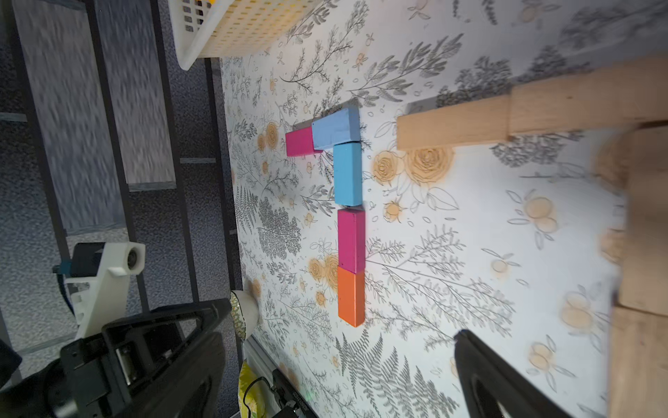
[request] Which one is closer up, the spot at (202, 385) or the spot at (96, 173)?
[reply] It's the spot at (202, 385).
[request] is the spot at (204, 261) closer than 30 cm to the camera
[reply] no
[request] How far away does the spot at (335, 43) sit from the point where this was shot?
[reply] I'd say 24.5 cm.
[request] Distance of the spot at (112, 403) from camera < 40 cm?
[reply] yes
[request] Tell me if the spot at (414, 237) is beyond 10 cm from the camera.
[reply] yes
